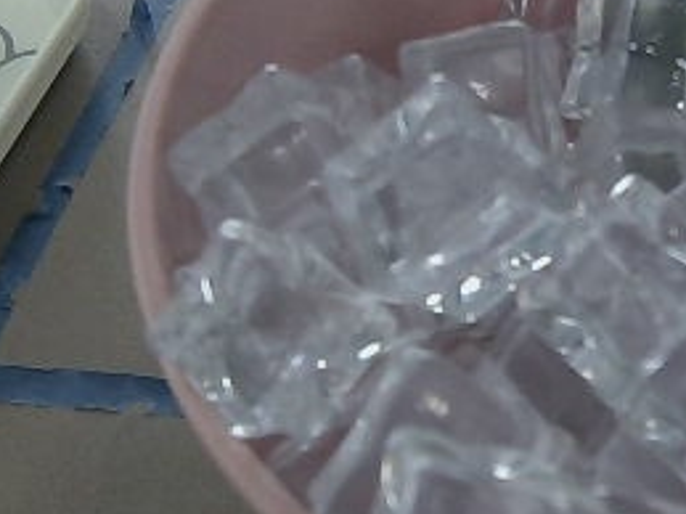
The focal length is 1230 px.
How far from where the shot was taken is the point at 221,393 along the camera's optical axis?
0.148 m

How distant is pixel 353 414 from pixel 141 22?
0.237 m

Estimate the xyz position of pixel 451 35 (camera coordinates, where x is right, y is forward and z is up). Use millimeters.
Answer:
(21, 239, 43)

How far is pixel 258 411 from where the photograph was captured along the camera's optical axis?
147mm

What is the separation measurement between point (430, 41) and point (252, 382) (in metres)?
0.107

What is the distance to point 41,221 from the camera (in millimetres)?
315

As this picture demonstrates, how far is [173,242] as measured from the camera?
0.171m

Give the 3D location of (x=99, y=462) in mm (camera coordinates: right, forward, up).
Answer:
(-49, 262, -42)

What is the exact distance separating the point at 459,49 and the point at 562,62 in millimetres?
21

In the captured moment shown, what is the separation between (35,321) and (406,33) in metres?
0.113

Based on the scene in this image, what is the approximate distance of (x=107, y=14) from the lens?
369 millimetres

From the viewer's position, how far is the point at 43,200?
32.0cm

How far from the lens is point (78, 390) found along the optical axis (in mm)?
276

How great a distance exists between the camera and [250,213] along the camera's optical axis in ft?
0.618

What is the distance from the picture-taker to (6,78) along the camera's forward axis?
0.353m

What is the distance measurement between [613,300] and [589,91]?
75 millimetres

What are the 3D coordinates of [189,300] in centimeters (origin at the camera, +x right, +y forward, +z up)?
(-1.9, 16.0, -0.6)
